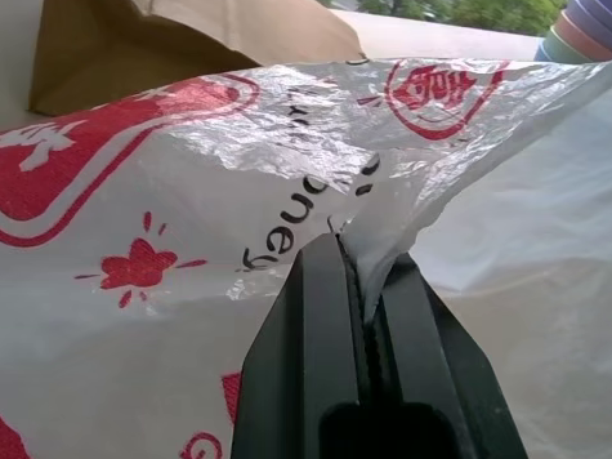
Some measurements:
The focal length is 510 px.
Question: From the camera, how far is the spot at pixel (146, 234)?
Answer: approx. 12.0 cm

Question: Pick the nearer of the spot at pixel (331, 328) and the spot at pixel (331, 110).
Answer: the spot at pixel (331, 328)

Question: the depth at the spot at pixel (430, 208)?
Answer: approx. 8.5 cm

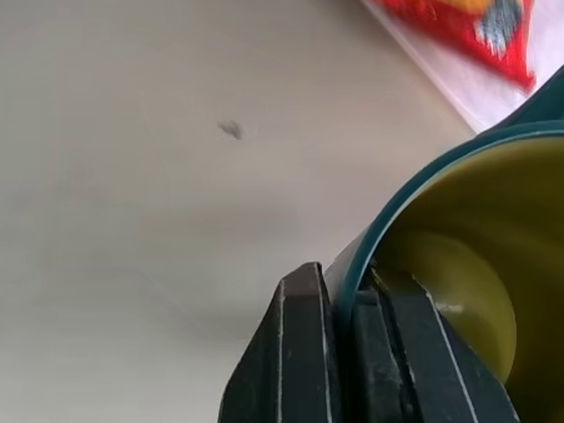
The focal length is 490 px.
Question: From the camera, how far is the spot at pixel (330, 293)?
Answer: approx. 7.9 cm

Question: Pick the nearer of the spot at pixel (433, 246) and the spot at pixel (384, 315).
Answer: the spot at pixel (384, 315)

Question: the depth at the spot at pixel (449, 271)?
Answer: approx. 13.9 cm

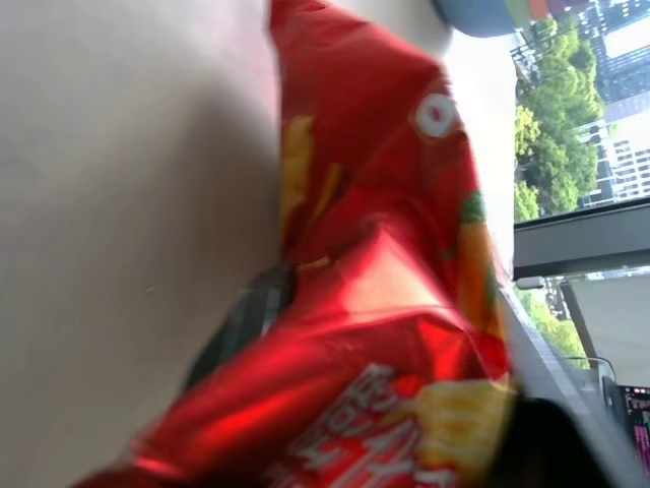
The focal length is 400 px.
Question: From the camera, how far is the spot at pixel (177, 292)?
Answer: approx. 9.9 cm

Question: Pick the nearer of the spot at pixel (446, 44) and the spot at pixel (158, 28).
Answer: the spot at pixel (158, 28)

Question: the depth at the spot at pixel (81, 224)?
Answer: approx. 8.7 cm

